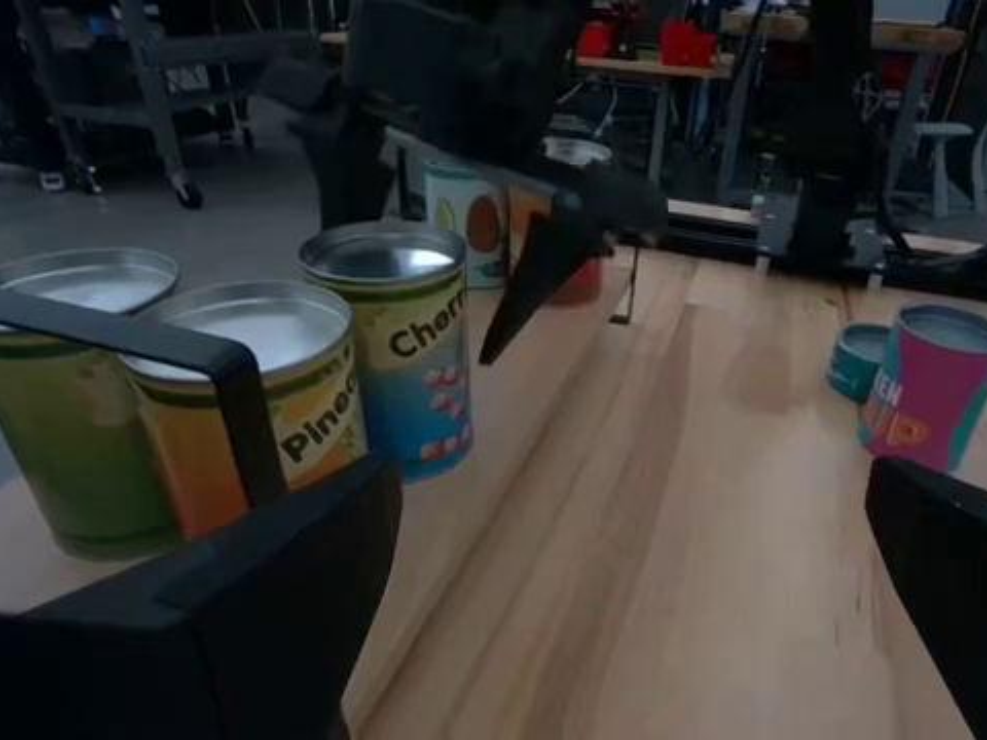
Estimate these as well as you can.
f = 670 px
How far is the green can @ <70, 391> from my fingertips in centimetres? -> 20.6 cm
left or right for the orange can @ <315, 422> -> left
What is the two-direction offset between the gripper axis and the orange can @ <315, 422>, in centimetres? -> left by 9.8 cm, down by 3.0 cm
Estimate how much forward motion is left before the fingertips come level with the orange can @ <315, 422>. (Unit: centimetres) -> 9.6 cm
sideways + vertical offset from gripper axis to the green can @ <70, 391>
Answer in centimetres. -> left by 17.8 cm, down by 2.2 cm
